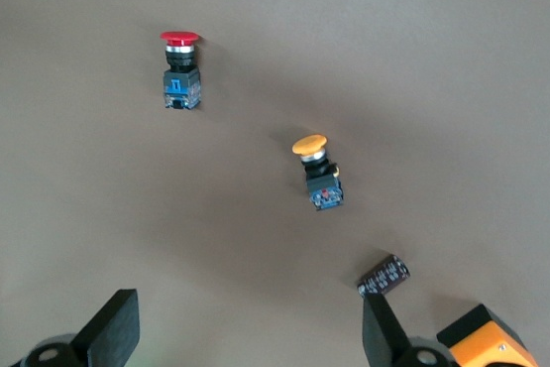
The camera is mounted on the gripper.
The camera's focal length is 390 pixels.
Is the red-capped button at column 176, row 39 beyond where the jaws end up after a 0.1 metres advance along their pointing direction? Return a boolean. true
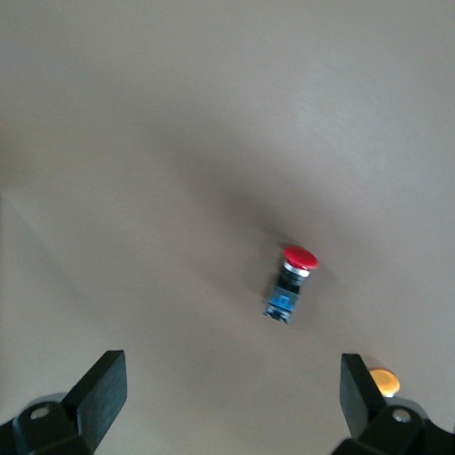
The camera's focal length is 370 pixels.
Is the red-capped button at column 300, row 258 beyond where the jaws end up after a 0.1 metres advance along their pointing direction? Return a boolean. true
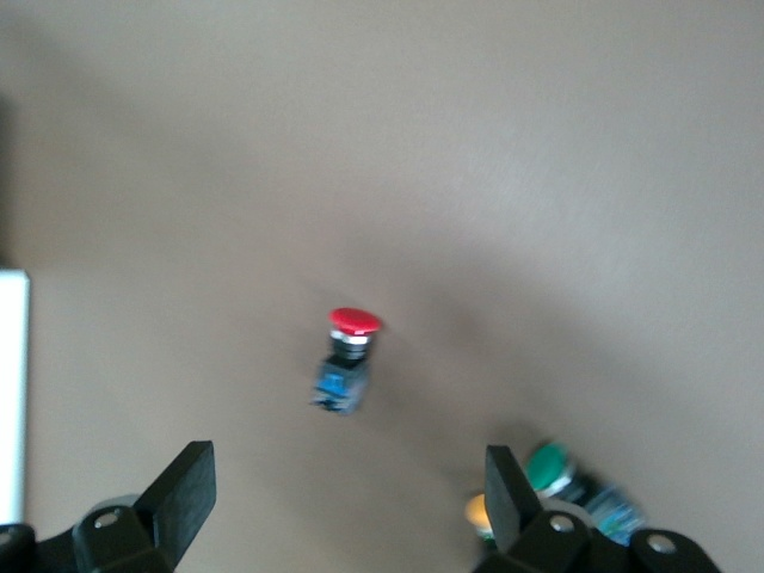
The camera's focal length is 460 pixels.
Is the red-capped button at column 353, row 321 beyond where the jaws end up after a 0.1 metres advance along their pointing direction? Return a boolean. true
